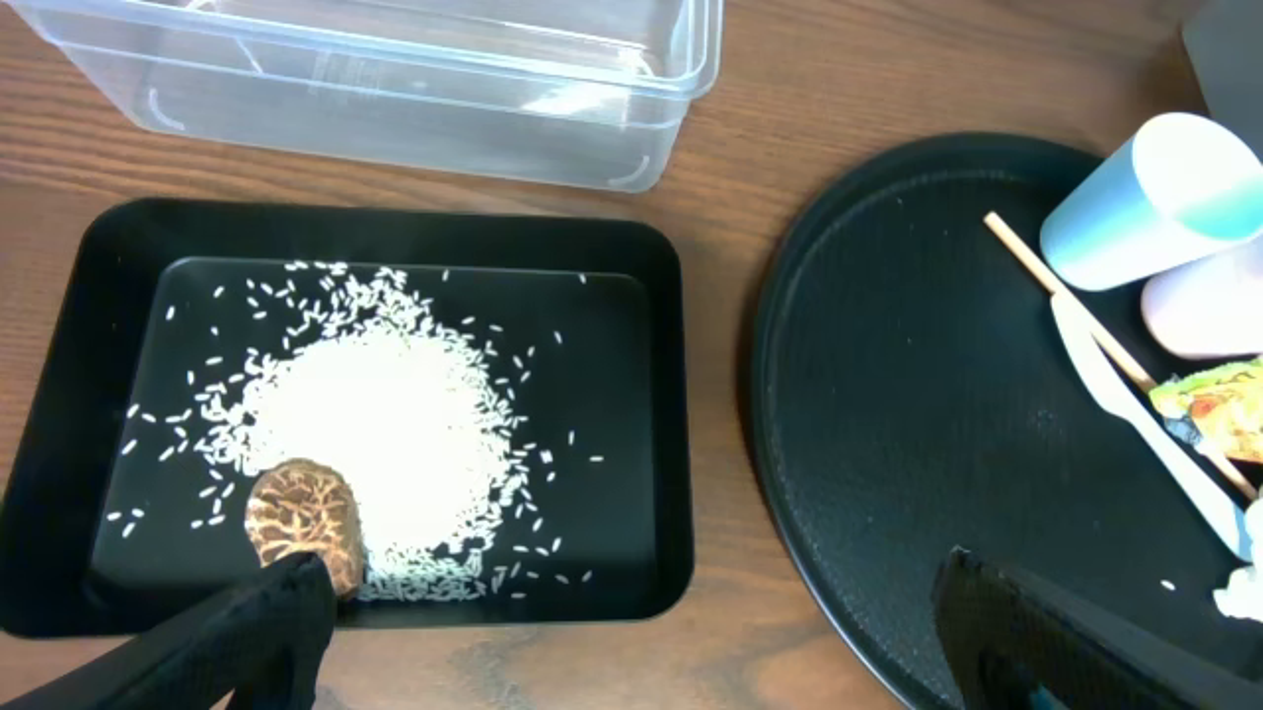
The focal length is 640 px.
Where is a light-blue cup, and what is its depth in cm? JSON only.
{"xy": [1190, 184], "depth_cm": 34.8}
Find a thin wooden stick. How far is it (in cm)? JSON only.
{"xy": [1029, 257], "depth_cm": 38.5}
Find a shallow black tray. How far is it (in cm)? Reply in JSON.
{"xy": [936, 440], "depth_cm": 34.4}
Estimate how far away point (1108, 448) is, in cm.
35.6
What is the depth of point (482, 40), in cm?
39.2
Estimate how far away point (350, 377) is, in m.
0.312
